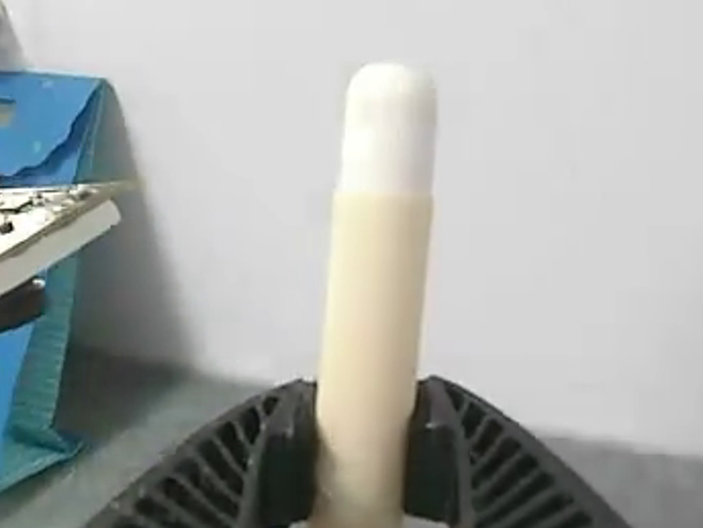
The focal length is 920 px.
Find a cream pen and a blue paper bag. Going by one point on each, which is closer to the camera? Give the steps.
Cream pen: pixel (375, 248), depth ≈ 12.1 cm
Blue paper bag: pixel (35, 371), depth ≈ 56.0 cm
Comparison: 12.1 < 56.0
Closer: cream pen
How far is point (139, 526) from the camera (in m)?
0.093
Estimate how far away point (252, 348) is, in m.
0.641
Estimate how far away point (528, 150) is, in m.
0.483
